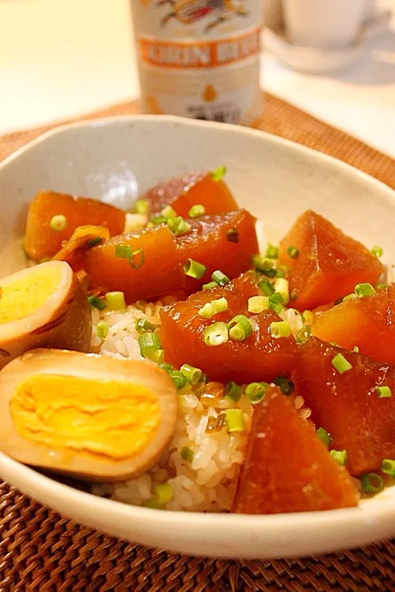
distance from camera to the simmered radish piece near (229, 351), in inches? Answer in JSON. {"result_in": 9}
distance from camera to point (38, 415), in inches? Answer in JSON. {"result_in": 9}
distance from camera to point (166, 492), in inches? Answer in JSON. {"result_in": 9}
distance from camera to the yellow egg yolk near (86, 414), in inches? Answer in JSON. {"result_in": 9}
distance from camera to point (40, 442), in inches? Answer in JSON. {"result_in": 9}
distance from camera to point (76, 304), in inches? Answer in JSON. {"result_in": 10}
